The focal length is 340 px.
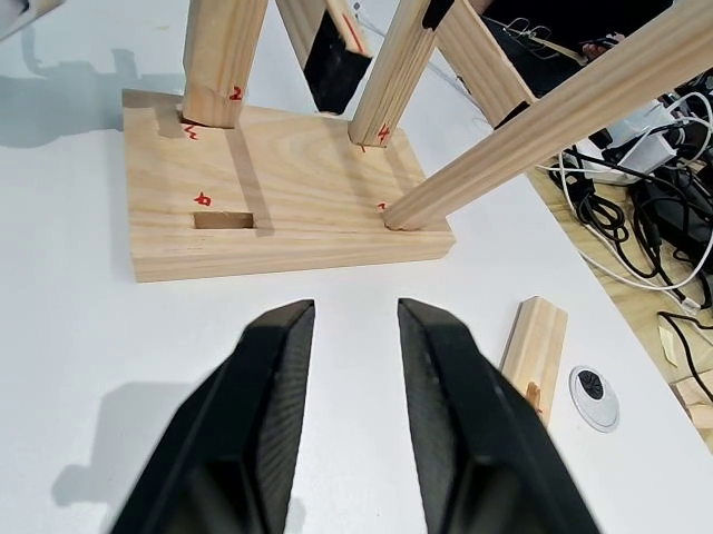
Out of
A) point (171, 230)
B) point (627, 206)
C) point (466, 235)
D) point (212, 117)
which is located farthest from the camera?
point (627, 206)

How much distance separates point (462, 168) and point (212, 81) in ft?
0.554

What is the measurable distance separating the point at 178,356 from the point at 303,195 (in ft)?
0.443

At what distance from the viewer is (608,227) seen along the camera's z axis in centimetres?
46.9

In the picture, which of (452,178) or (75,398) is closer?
(75,398)

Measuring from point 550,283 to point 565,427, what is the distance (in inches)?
5.88

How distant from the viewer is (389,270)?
285mm

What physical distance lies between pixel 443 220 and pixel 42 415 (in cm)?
28.9

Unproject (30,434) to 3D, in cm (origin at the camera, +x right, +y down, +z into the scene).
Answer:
(-15.1, 6.9, 15.4)

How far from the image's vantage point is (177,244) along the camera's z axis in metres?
0.195

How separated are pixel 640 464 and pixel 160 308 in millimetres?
399

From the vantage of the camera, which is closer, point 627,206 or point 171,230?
point 171,230

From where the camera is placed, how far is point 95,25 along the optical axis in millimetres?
284

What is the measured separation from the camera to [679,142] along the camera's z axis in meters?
0.539

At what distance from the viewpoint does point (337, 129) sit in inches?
11.73

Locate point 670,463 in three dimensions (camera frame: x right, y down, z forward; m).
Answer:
(0.288, 0.162, 0.304)

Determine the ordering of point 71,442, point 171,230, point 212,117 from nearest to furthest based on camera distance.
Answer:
point 71,442 → point 171,230 → point 212,117

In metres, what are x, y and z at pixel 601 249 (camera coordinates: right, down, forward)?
(0.331, -0.050, 0.458)

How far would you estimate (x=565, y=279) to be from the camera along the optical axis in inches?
14.69

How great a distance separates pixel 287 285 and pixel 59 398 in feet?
0.444

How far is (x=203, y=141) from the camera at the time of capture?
0.771 feet

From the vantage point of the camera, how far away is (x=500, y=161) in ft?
0.610

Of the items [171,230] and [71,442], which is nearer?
[71,442]
